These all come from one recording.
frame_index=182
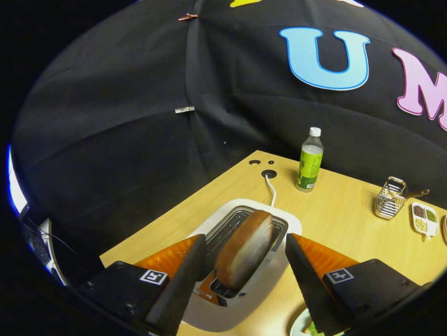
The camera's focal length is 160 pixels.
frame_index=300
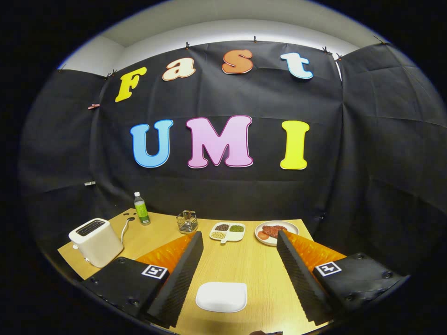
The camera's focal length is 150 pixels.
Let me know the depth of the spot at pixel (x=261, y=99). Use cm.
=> Approximately 76.0 cm.
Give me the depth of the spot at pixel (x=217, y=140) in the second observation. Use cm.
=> Depth: 81.1 cm.
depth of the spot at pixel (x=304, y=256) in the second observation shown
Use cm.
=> Around 8.1 cm.
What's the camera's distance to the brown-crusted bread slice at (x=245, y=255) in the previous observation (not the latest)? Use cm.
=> 10.5 cm.
